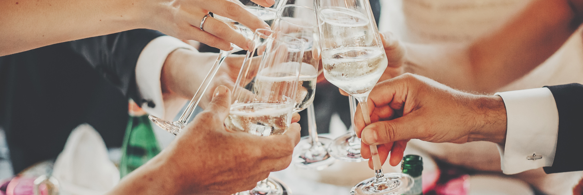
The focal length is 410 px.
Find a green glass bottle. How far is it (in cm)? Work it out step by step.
Pixel: (137, 141)
Endpoints: (132, 170), (141, 108)
Apparent span = sqrt((141 - 132)^2 + (170 - 108)^2) = 63 px
Real span ≈ 10.9 cm
Distance = focal length * real span / apparent span = 410 * 10.9 / 63 = 70.9 cm
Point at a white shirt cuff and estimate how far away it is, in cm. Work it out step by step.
Pixel: (529, 129)
Endpoints: (523, 171), (534, 88)
Apparent span = sqrt((534 - 523)^2 + (171 - 88)^2) = 84 px
Real span ≈ 10.5 cm
Distance = focal length * real span / apparent span = 410 * 10.5 / 84 = 51.2 cm
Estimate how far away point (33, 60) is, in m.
0.905
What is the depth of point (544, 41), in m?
0.768
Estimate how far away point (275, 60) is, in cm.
36.2
